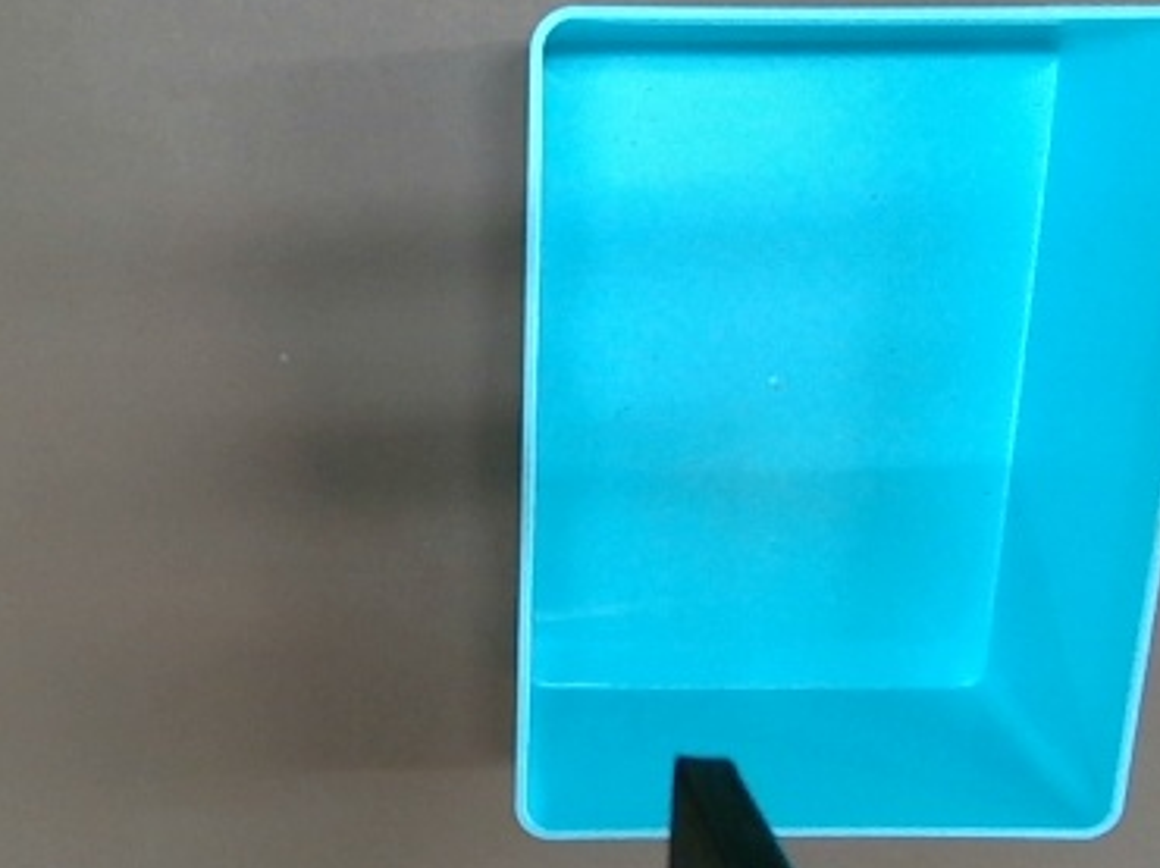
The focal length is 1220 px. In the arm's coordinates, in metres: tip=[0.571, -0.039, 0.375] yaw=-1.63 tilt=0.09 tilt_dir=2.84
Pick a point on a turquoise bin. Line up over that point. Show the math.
Turquoise bin: pixel (870, 292)
Where the gripper would land: (391, 305)
Gap right in the picture ~ 0.208 m
Gap up in the picture ~ 0.004 m
Picture right, in the arm's axes = (cos(yaw), sin(yaw)) = (cos(-1.63), sin(-1.63)) = (-0.059, -0.998)
Picture up, in the arm's axes = (-sin(yaw), cos(yaw)) = (0.998, -0.059)
Move = gap right * picture right + gap up * picture up = 0.208 * (-0.059, -0.998) + 0.004 * (0.998, -0.059) = (-0.008, -0.208) m
Target = tip + move = (0.571, -0.039) + (-0.008, -0.208) = (0.563, -0.247) m
Distance to move = sqrt((-0.008)**2 + (-0.208)**2) = 0.208 m
Lined up already (within 0.02 m)? 0.208 >= 0.02, so no
